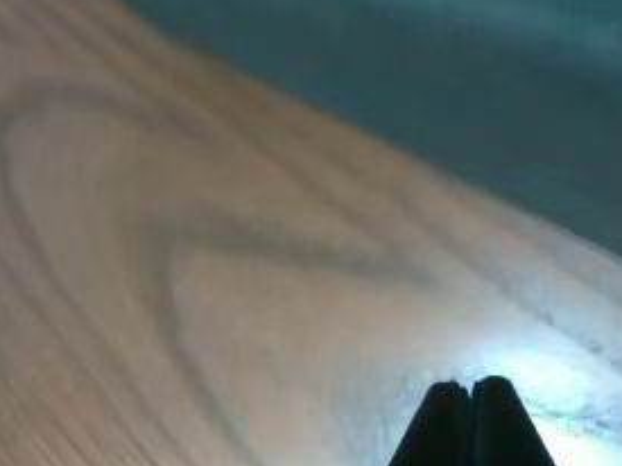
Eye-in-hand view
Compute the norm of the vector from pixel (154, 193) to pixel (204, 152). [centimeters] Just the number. 2.5
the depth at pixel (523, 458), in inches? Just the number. 2.8
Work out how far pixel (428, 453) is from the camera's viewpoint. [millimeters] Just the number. 73
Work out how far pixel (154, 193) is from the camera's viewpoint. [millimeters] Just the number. 247
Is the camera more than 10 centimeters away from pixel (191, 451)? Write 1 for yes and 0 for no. 1
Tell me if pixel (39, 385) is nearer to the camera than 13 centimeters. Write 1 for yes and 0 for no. 0
